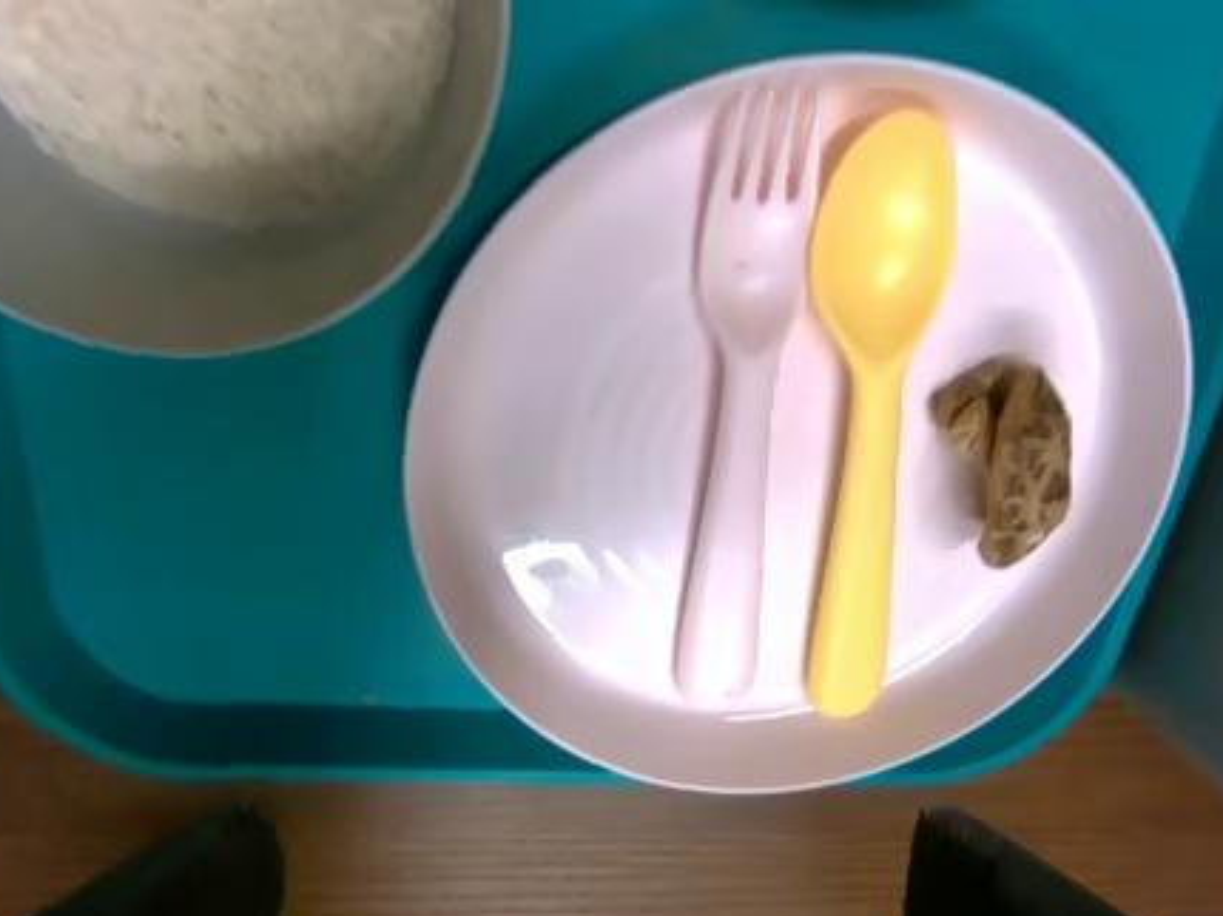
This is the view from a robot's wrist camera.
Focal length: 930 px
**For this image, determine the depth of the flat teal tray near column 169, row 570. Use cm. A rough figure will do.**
About 24 cm

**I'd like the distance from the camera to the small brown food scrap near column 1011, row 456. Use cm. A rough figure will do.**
About 22 cm

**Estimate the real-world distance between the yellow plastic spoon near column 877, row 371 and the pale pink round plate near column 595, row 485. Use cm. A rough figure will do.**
About 7 cm

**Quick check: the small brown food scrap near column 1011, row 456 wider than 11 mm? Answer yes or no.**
Yes

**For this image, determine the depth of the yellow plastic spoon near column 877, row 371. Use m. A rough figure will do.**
About 0.22 m

